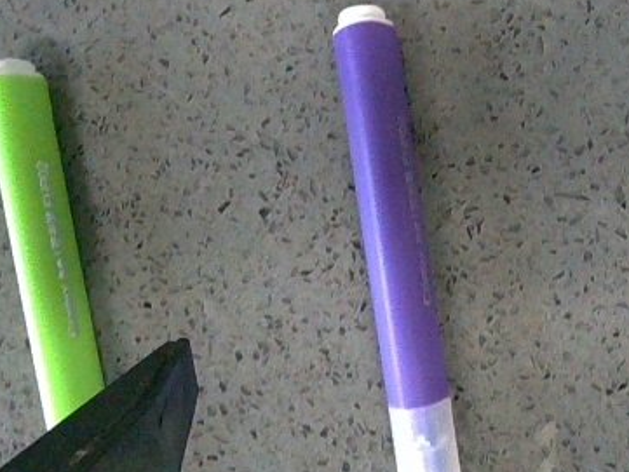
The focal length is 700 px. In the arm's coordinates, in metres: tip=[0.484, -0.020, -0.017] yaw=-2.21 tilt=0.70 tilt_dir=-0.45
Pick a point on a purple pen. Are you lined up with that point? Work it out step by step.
Purple pen: at (365, 40)
Going straight down, the gripper lands at: (477, 358)
Error right in the picture ≈ -0.026 m
Error up in the picture ≈ 0.074 m
Picture right, in the arm's axes = (cos(yaw), sin(yaw)) = (cos(-2.21), sin(-2.21)) = (-0.597, -0.803)
Picture up, in the arm's axes = (-sin(yaw), cos(yaw)) = (0.803, -0.597)
Move = error right × picture right + error up × picture up = -0.026 × (-0.597, -0.803) + 0.074 × (0.803, -0.597) = (0.075, -0.023) m
Goal = tip + move = (0.484, -0.020) + (0.075, -0.023) = (0.559, -0.043) m
Distance to move = √(0.075² + (-0.023)²) = 0.078 m
Lined up (within 0.02 m)? 0.078 ≥ 0.02, so no
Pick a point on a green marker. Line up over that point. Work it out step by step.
Green marker: at (16, 96)
Going straight down, the gripper lands at: (477, 358)
Error right in the picture ≈ -0.116 m
Error up in the picture ≈ 0.062 m
Picture right, in the arm's axes = (cos(yaw), sin(yaw)) = (cos(-2.21), sin(-2.21)) = (-0.597, -0.803)
Picture up, in the arm's axes = (-sin(yaw), cos(yaw)) = (0.803, -0.597)
Move = error right × picture right + error up × picture up = -0.116 × (-0.597, -0.803) + 0.062 × (0.803, -0.597) = (0.119, 0.056) m
Goal = tip + move = (0.484, -0.020) + (0.119, 0.056) = (0.603, 0.036) m
Distance to move = √(0.119² + 0.056²) = 0.132 m
Lined up to begin with (within 0.02 m)? 0.132 ≥ 0.02, so no
